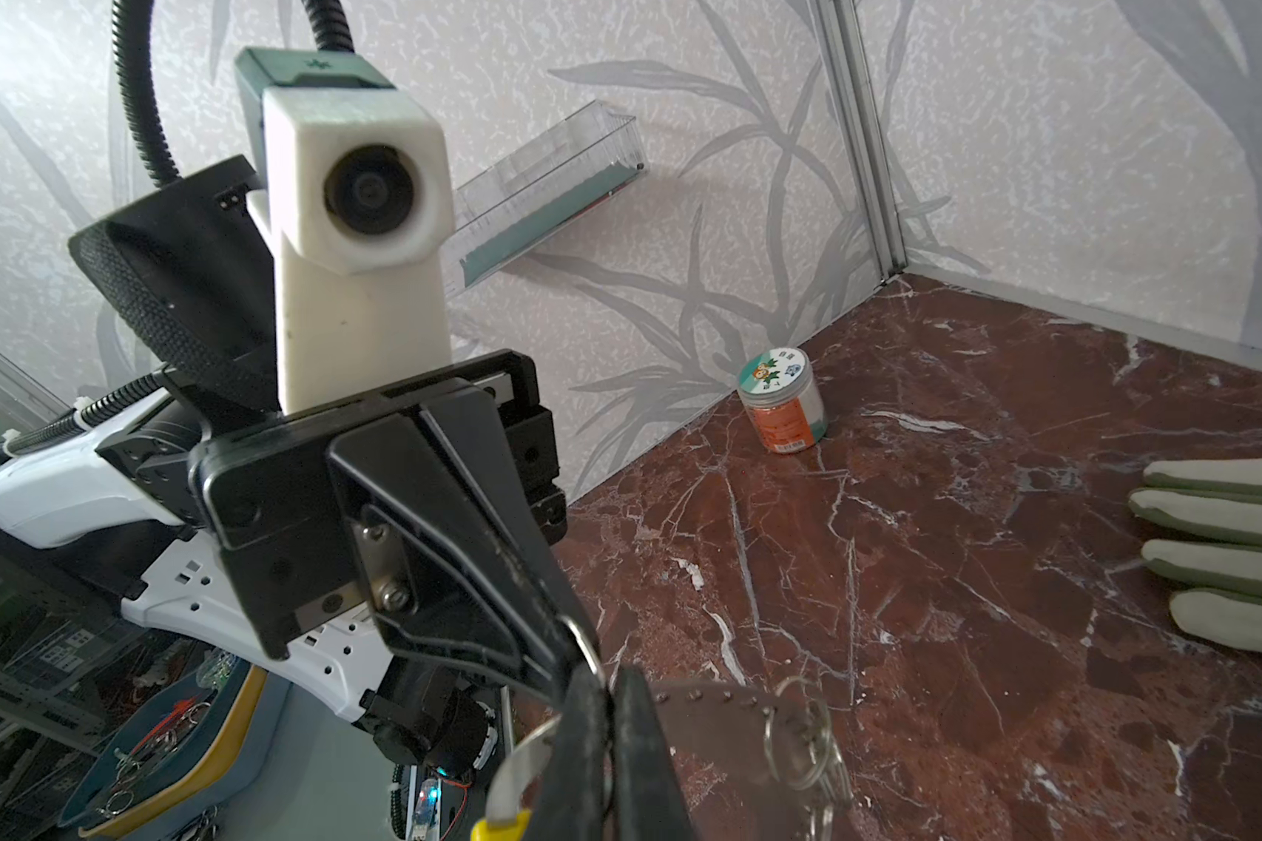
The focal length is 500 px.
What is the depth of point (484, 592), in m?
0.11
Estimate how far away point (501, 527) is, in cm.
11.7
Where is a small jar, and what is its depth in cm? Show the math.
Position in the image: (780, 399)
Edge pixels: (747, 411), (818, 390)
Span in pixels = √((818 - 747)² + (411 - 390)²) = 74 px
Real span ≈ 7.9 cm
Depth = focal length · real span / span in pixels = 500 · 7.9 / 74 = 53.4 cm
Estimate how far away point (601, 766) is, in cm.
6.8
